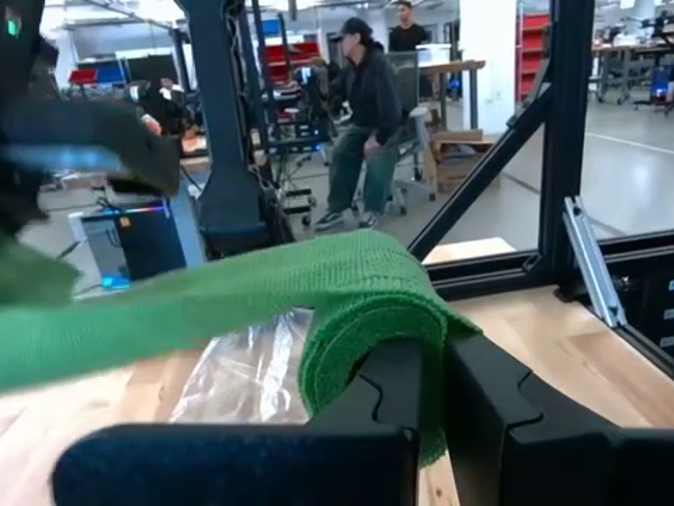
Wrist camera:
Find the depth of pixel [247, 246].
47.6 centimeters.
Find the depth of pixel [559, 128].
47.5 centimeters.
Find the depth of pixel [384, 176].
299.7 centimeters.
Find the depth of pixel [573, 173].
49.2 centimeters.
Find the depth of pixel [378, 106].
281.3 centimeters.
Find the depth of pixel [671, 413].
33.2 centimeters.
What depth would a depth sensor at the camera report for pixel [497, 464]?
6.0 centimeters.
How far are pixel [378, 106] and pixel [573, 173] from each other?
246.1 centimeters.
